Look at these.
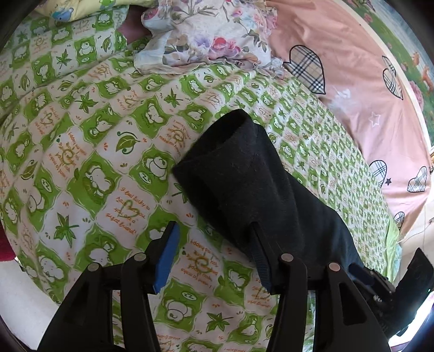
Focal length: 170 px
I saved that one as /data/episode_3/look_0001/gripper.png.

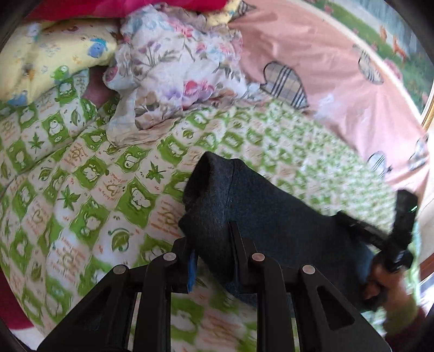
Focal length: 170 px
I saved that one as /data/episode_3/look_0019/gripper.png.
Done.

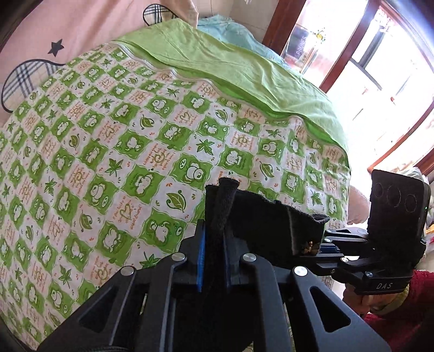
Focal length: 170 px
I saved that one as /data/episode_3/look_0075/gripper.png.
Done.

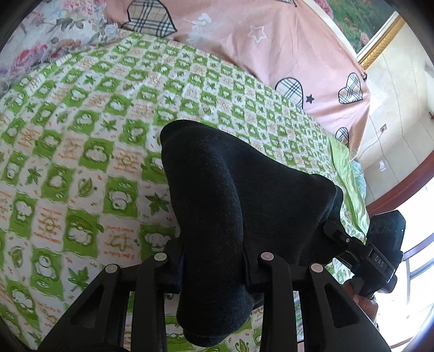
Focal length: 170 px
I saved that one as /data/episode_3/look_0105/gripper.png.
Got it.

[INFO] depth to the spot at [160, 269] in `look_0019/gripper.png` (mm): 66
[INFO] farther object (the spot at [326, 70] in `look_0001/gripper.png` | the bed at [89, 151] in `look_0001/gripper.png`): spot at [326, 70] in `look_0001/gripper.png`
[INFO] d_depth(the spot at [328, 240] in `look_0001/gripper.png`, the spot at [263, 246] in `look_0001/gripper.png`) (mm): 113
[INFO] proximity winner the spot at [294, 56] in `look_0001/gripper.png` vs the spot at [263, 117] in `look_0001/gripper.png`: spot at [263, 117] in `look_0001/gripper.png`
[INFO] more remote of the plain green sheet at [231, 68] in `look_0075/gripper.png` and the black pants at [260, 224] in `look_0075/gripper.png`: plain green sheet
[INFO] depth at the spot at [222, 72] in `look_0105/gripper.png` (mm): 381
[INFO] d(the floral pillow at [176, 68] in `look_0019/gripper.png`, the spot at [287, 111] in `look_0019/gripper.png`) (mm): 366
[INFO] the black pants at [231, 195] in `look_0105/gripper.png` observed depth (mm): 102
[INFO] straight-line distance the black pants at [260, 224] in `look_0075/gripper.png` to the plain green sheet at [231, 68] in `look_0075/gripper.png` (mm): 385
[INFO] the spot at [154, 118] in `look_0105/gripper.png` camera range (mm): 230
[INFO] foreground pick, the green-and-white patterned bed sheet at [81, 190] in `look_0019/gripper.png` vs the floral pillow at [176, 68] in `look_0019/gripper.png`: green-and-white patterned bed sheet
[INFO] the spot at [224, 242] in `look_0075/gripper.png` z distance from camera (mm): 94
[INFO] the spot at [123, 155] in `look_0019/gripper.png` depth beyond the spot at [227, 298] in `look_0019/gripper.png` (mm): 51
